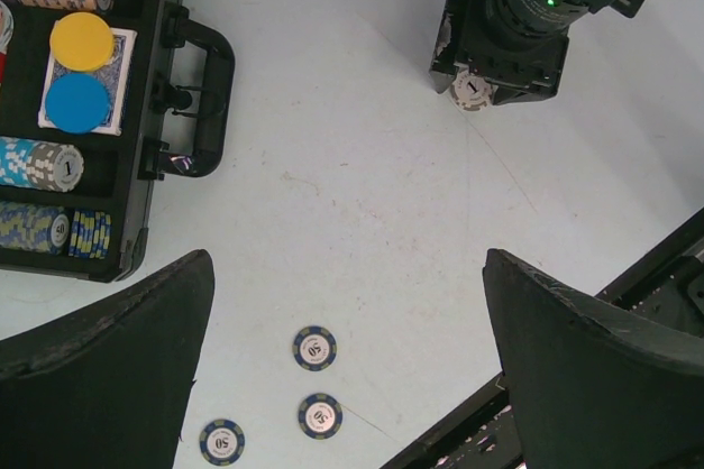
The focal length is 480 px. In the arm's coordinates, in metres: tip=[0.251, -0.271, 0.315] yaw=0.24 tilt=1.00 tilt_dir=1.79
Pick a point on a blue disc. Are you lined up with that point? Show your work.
Blue disc: at (78, 98)
Going straight down, the gripper lands at: (338, 258)
Gap right in the image ≈ -0.214 m
Gap up in the image ≈ 0.131 m
Image right, in the arm's axes = (cos(yaw), sin(yaw)) = (cos(0.24), sin(0.24)) = (0.971, 0.238)
Image up, in the arm's axes = (-sin(yaw), cos(yaw)) = (-0.238, 0.971)
Move = gap right × image right + gap up × image up = -0.214 × (0.971, 0.238) + 0.131 × (-0.238, 0.971) = (-0.239, 0.076) m
Target = tip + move = (0.251, -0.271) + (-0.239, 0.076) = (0.012, -0.195) m
Length of the move = √((-0.239)² + 0.076²) = 0.251 m
Lined up (within 0.02 m)? 0.251 ≥ 0.02, so no
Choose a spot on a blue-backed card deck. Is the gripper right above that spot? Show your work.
Blue-backed card deck: at (110, 75)
Going straight down, the gripper lands at: (338, 258)
Gap right in the image ≈ -0.190 m
Gap up in the image ≈ 0.152 m
Image right, in the arm's axes = (cos(yaw), sin(yaw)) = (cos(0.24), sin(0.24)) = (0.971, 0.238)
Image up, in the arm's axes = (-sin(yaw), cos(yaw)) = (-0.238, 0.971)
Move = gap right × image right + gap up × image up = -0.190 × (0.971, 0.238) + 0.152 × (-0.238, 0.971) = (-0.221, 0.102) m
Target = tip + move = (0.251, -0.271) + (-0.221, 0.102) = (0.030, -0.169) m
Length of the move = √((-0.221)² + 0.102²) = 0.243 m
Lined up (within 0.02 m)? 0.243 ≥ 0.02, so no
